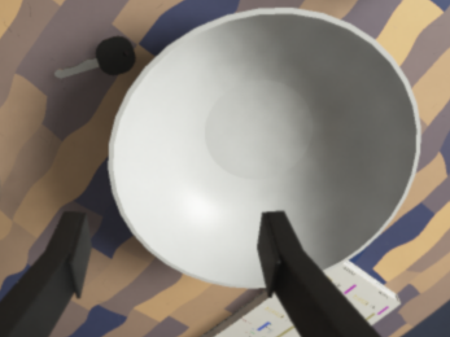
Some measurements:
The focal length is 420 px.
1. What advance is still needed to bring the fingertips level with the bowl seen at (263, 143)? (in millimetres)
About 134 millimetres.
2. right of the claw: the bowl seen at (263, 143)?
Yes
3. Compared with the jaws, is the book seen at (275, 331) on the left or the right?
My answer: right.
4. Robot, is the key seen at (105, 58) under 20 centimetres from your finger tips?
Yes
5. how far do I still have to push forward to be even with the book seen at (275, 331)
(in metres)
Approx. 0.121 metres.
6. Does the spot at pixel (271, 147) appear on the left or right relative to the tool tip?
Right, as far as I can tell.
